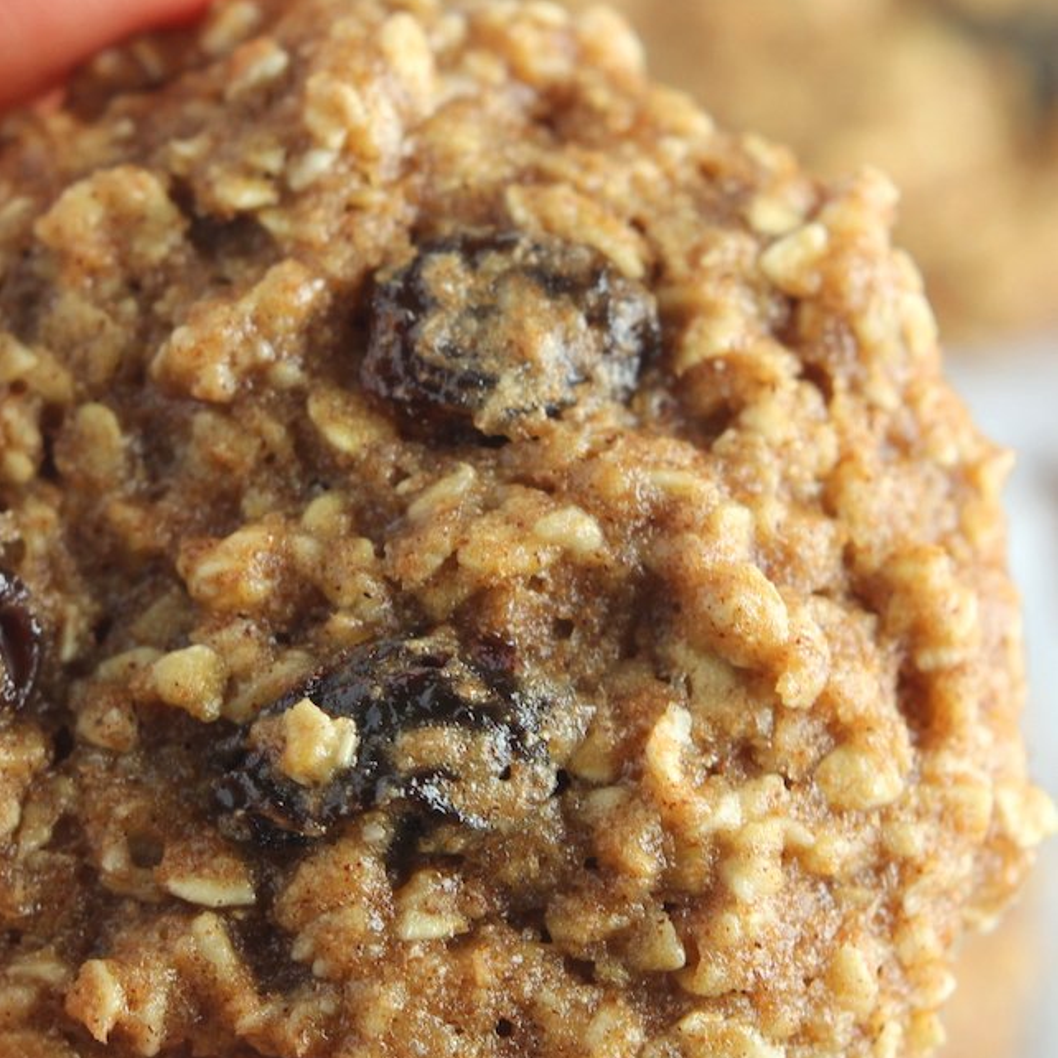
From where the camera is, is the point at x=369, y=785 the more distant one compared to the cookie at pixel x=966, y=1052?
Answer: No.
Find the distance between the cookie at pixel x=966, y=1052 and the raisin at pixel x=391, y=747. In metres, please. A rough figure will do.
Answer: Looks like 0.09 metres.
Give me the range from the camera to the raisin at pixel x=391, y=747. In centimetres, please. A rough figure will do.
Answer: The depth is 20 centimetres.
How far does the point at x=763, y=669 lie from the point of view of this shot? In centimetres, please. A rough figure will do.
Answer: It's about 20 centimetres away.
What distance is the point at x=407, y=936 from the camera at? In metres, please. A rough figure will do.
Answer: Its depth is about 0.20 metres.
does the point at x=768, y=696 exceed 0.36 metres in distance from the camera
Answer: No.
